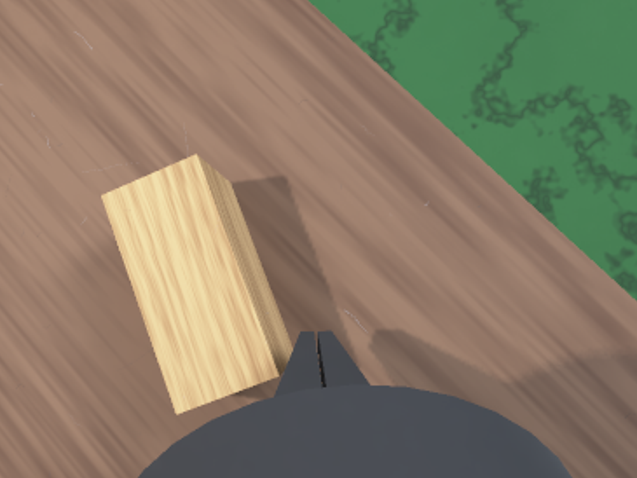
Tell me which of the block at 198,283 and the spot at pixel 590,283 sits nearer to the lens. Use a full sentence. -> Looking at the block at 198,283 and the spot at pixel 590,283, the camera sits closer to the block at 198,283.
What's the camera's distance to the spot at pixel 166,239? Use a full sentence. -> In this image, the depth of the spot at pixel 166,239 is roughly 16.4 centimetres.
From where this photo was taken, how far away is the spot at pixel 548,133? Use a full sentence. -> The camera sees the spot at pixel 548,133 at a depth of 19.8 centimetres.
In the actual world, the spot at pixel 548,133 is how far from the block at 198,283? Use a full sentence. -> Measured in 3D, the distance from the spot at pixel 548,133 to the block at 198,283 is 13.5 centimetres.
How far into the scene is the spot at pixel 620,316, counting from the camera? Use a full sentence. -> Judging by eye, the spot at pixel 620,316 is 18.8 centimetres from the camera.
Say how far the spot at pixel 388,91 is from the spot at pixel 582,82. Use a full sentence. -> The straight-line distance between the spot at pixel 388,91 and the spot at pixel 582,82 is 6.8 centimetres.
What depth does the camera see the spot at pixel 25,279 at? Use a full sentence. -> Measured from the camera, the spot at pixel 25,279 is 21.1 centimetres away.
